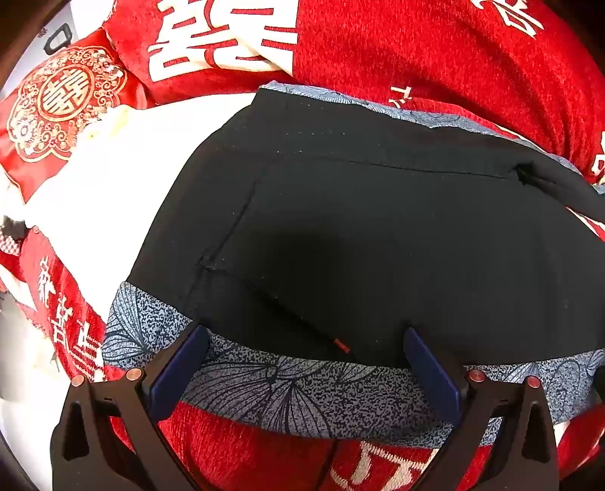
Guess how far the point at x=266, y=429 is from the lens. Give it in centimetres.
roughly 7.5 cm
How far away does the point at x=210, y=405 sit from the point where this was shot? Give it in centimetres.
roughly 8.3 cm
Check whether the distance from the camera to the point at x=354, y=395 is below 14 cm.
yes
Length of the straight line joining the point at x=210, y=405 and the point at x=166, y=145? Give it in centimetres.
roughly 26.2 cm
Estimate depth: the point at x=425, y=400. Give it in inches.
roughly 3.0 in
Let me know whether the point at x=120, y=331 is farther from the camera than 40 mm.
yes
